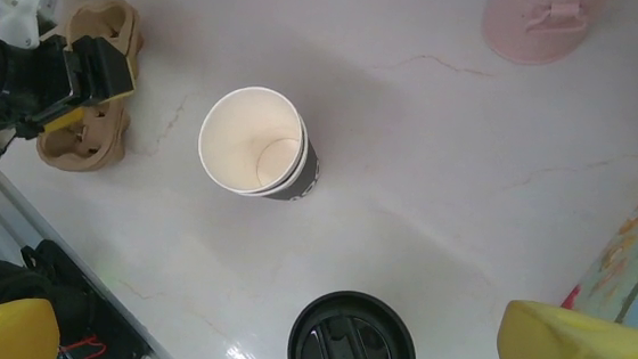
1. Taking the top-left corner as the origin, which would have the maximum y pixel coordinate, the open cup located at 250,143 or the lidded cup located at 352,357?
The lidded cup.
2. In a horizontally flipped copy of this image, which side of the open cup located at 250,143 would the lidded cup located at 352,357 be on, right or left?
Left.
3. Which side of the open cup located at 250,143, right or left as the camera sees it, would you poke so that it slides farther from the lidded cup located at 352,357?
Right.
